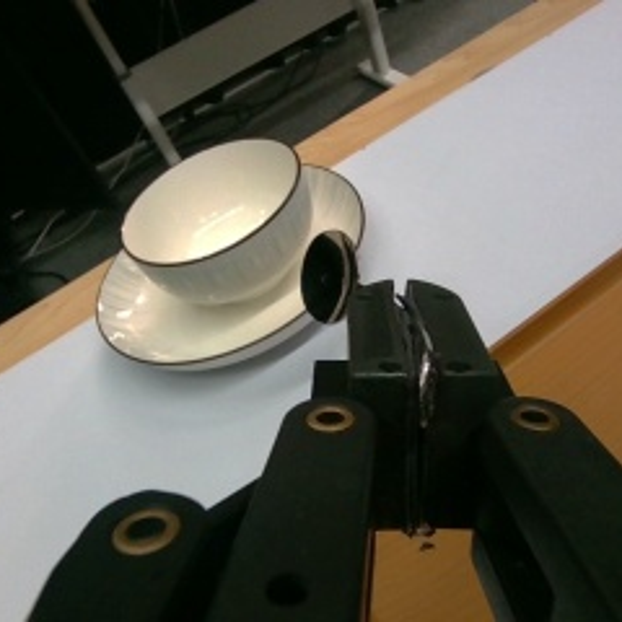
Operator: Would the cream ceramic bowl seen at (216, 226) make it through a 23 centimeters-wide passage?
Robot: Yep
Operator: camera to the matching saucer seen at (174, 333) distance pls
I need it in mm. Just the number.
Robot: 353
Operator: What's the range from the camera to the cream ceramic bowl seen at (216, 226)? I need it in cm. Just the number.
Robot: 37.5
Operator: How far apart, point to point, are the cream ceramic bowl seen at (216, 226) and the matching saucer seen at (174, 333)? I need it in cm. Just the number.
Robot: 7.6
